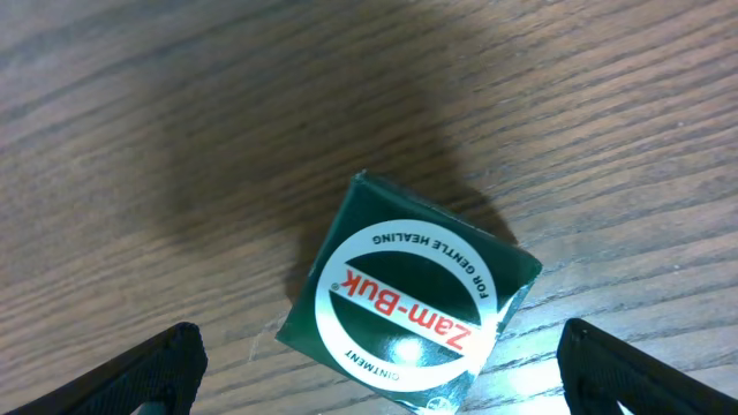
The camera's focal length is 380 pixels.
Operator: How far sideways, vertically and forward or back is the dark green Zam-Buk box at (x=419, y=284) from the tool tip in centimetres?
Robot: Right by 1.5cm, up by 0.2cm, forward by 2.1cm.
